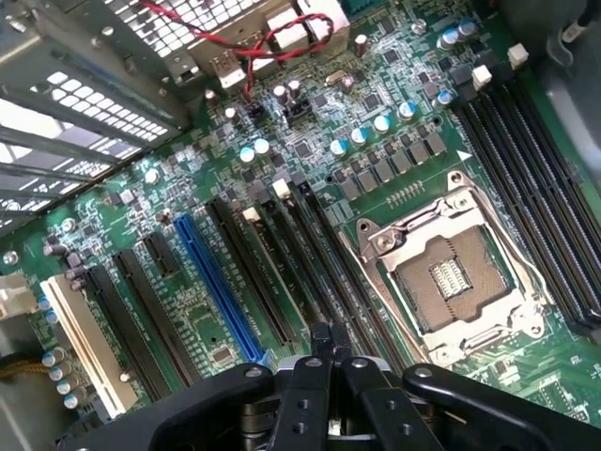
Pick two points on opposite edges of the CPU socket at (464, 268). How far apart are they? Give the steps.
True size ≈ 7.1 cm
Endpoints: (401, 310), (510, 239)
Size in the image = √((510 - 401)² + (310 - 239)²) = 130 px
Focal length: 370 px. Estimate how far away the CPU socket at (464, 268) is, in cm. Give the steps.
Depth = focal length · true size / size in the image = 370 · 7.1 / 130 = 20.2 cm
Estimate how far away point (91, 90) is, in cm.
13.2
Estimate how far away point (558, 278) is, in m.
0.195
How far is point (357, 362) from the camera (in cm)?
11.6
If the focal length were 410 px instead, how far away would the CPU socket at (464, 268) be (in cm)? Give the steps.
Depth = focal length · true size / size in the image = 410 · 7.1 / 130 = 22.4 cm
